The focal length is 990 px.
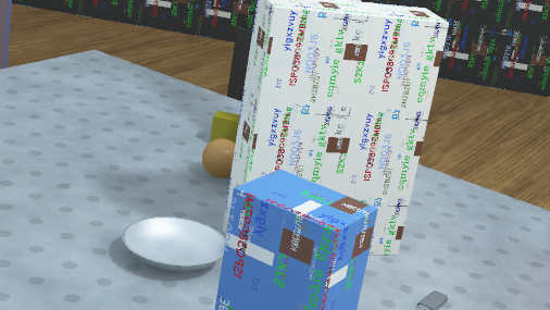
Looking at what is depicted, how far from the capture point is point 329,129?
102.1 centimetres

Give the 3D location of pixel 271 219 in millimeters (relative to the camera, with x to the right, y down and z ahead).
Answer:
(-3, 49, 757)

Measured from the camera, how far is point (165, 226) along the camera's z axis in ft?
3.463

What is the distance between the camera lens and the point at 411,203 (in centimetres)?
125.3

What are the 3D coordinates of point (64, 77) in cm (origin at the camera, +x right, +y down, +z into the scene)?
(-31.6, -11.6, 150.1)

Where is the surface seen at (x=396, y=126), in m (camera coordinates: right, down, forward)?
(0.128, -0.030, 1.041)

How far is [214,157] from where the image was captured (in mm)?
1208

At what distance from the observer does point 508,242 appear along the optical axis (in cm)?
119.0

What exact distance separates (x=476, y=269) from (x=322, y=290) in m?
0.409

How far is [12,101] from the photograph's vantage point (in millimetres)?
1371

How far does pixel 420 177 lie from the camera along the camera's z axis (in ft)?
4.407

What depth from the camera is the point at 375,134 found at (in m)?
1.038

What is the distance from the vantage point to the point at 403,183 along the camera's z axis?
1.072m
